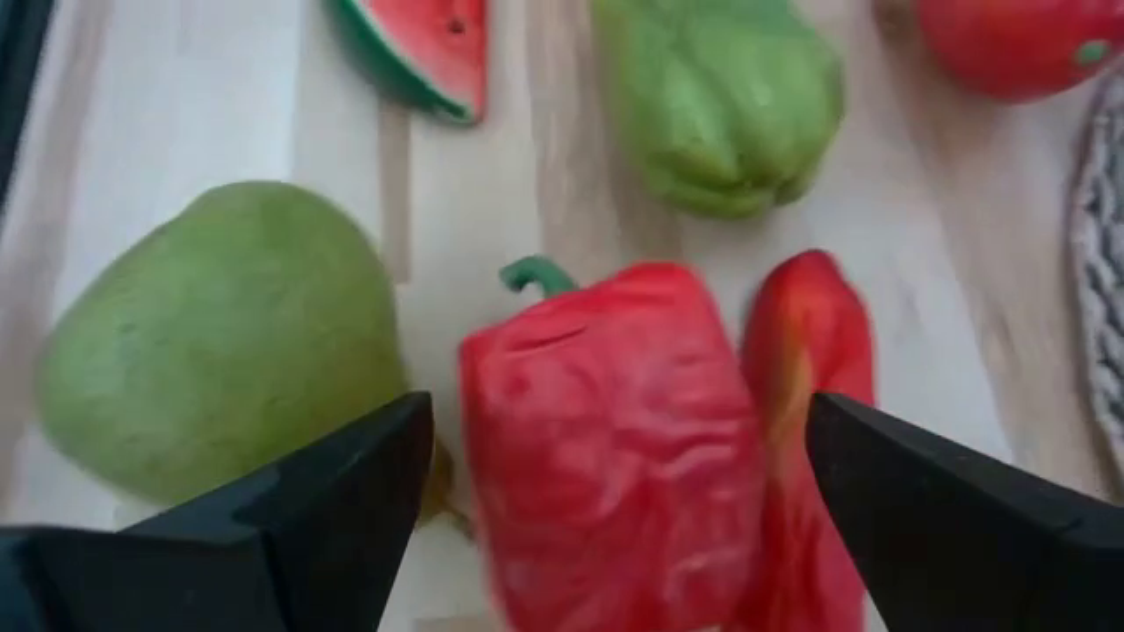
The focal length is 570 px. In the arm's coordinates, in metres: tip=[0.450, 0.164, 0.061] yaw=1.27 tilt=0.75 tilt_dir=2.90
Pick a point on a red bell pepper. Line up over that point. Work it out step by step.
Red bell pepper: pixel (615, 439)
Spot straight below the gripper: (621, 415)
Offset right in the picture: about -0.001 m
Offset up in the picture: about -0.006 m
Picture right, in the arm's axes = (cos(yaw), sin(yaw)) = (cos(1.27), sin(1.27)) = (0.296, 0.955)
Picture up, in the arm's axes = (-sin(yaw), cos(yaw)) = (-0.955, 0.296)
Move = offset right * picture right + offset up * picture up = -0.001 * (0.296, 0.955) + (-0.006) * (-0.955, 0.296) = (0.005, -0.003) m
Goal = tip + move = (0.450, 0.164) + (0.005, -0.003) = (0.455, 0.161) m
Distance to move = sqrt(0.005^2 + (-0.003)^2) = 0.006 m
Lined up before moving (within 0.02 m)? 0.006 < 0.02, so yes
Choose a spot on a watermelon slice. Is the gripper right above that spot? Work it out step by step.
Watermelon slice: pixel (418, 37)
Spot straight below the gripper: (621, 415)
Offset right in the picture: about -0.064 m
Offset up in the picture: about 0.139 m
Picture right, in the arm's axes = (cos(yaw), sin(yaw)) = (cos(1.27), sin(1.27)) = (0.296, 0.955)
Picture up, in the arm's axes = (-sin(yaw), cos(yaw)) = (-0.955, 0.296)
Move = offset right * picture right + offset up * picture up = -0.064 * (0.296, 0.955) + 0.139 * (-0.955, 0.296) = (-0.152, -0.020) m
Goal = tip + move = (0.450, 0.164) + (-0.152, -0.020) = (0.298, 0.144) m
Distance to move = sqrt((-0.152)^2 + (-0.020)^2) = 0.153 m
Lined up (within 0.02 m)? 0.153 >= 0.02, so no
